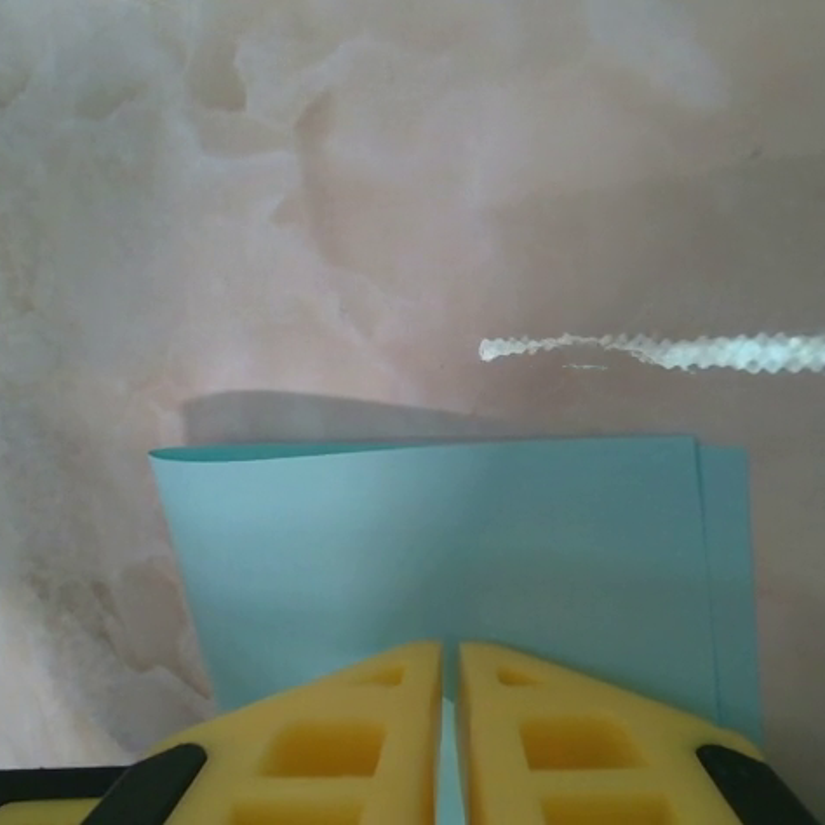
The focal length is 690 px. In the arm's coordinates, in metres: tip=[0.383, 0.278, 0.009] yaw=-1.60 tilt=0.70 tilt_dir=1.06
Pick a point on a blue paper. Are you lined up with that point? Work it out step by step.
Blue paper: at (580, 554)
Going straight down, the gripper lands at: (467, 665)
Error right in the image ≈ 0.017 m
Error up in the image ≈ 0.021 m
Image right, in the arm's axes = (cos(yaw), sin(yaw)) = (cos(-1.60), sin(-1.60)) = (-0.029, -1.000)
Image up, in the arm's axes = (-sin(yaw), cos(yaw)) = (1.000, -0.029)
Move = error right * image right + error up * image up = 0.017 * (-0.029, -1.000) + 0.021 * (1.000, -0.029) = (0.021, -0.018) m
New position = tip + move = (0.383, 0.278) + (0.021, -0.018) = (0.404, 0.260) m
Distance to move = sqrt(0.021^2 + (-0.018)^2) = 0.028 m
Lined up (within 0.02 m)? 0.028 >= 0.02, so no
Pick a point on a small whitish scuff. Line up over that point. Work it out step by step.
Small whitish scuff: at (747, 354)
Going straight down, the gripper lands at: (467, 665)
Error right in the image ≈ 0.035 m
Error up in the image ≈ 0.045 m
Image right, in the arm's axes = (cos(yaw), sin(yaw)) = (cos(-1.60), sin(-1.60)) = (-0.029, -1.000)
Image up, in the arm's axes = (-sin(yaw), cos(yaw)) = (1.000, -0.029)
Move = error right * image right + error up * image up = 0.035 * (-0.029, -1.000) + 0.045 * (1.000, -0.029) = (0.044, -0.036) m
New position = tip + move = (0.383, 0.278) + (0.044, -0.036) = (0.427, 0.242) m
Distance to move = sqrt(0.044^2 + (-0.036)^2) = 0.057 m
Lined up before the move (within 0.02 m)? 0.057 >= 0.02, so no
